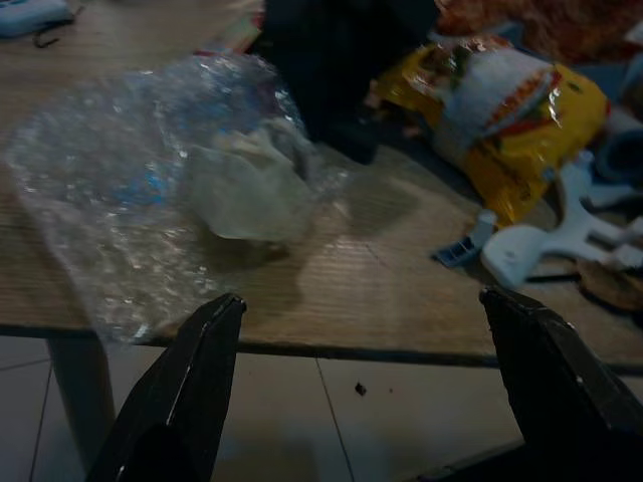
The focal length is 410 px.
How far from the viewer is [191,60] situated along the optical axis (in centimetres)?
19.6

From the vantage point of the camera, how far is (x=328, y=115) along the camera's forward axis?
22.6cm

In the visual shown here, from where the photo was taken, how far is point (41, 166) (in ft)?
0.55

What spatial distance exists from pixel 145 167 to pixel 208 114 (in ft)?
0.12

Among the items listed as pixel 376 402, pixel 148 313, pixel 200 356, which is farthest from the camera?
pixel 376 402

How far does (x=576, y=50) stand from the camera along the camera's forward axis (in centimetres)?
28.7

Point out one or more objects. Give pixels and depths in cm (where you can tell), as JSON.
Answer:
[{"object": "crumpled clear plastic bag", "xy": [160, 212]}, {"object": "yellow snack packet", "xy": [512, 110], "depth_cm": 18.9}]

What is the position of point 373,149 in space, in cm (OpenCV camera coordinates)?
(2.5, -5.0, 22.4)

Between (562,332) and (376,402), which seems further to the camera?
(376,402)

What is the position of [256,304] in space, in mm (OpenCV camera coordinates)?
(-27, 24, 160)

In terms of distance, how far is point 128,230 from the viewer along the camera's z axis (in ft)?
0.53

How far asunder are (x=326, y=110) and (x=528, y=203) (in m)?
0.11

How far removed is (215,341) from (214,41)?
9.41 inches

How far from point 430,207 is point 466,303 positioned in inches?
2.27

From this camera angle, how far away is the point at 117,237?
159 mm

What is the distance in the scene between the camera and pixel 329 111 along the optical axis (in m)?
0.22

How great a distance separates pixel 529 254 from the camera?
0.568 feet

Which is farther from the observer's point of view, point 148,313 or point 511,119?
point 511,119
